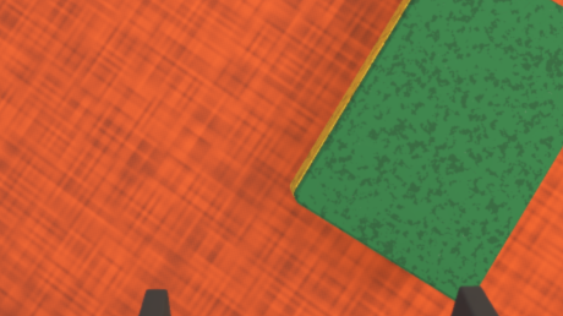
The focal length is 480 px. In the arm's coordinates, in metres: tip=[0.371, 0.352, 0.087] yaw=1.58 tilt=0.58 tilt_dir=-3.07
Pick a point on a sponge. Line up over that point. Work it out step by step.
Sponge: at (454, 120)
Where the gripper would land: (295, 255)
Error right in the image ≈ 0.056 m
Error up in the image ≈ 0.056 m
Image right, in the arm's axes = (cos(yaw), sin(yaw)) = (cos(1.58), sin(1.58)) = (-0.009, 1.000)
Image up, in the arm's axes = (-sin(yaw), cos(yaw)) = (-1.000, -0.009)
Move = error right · image right + error up · image up = 0.056 · (-0.009, 1.000) + 0.056 · (-1.000, -0.009) = (-0.057, 0.055) m
New position = tip + move = (0.371, 0.352) + (-0.057, 0.055) = (0.314, 0.407) m
Length of the move = √((-0.057)² + 0.055²) = 0.079 m
Already lined up (within 0.02 m)? 0.079 ≥ 0.02, so no
